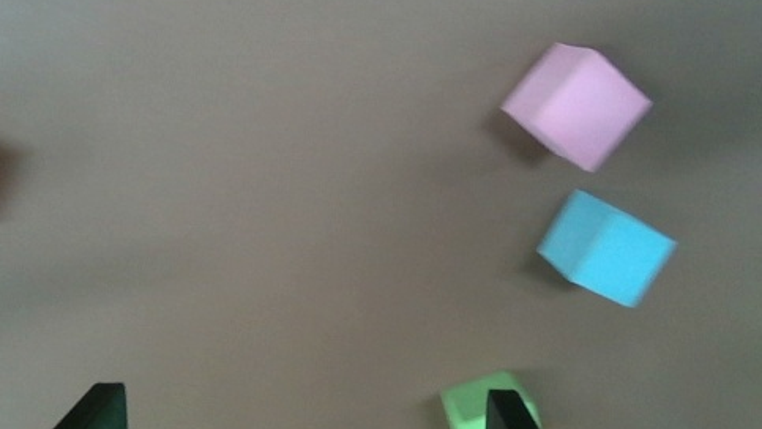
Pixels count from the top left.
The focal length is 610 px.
Does the light blue block @ (598, 245) lie within pixel columns 0 to width / 2?
no
To push the light blue block @ (598, 245) off the nearer of the photo's left and right edges, which side of it do I poke, left or right?
left
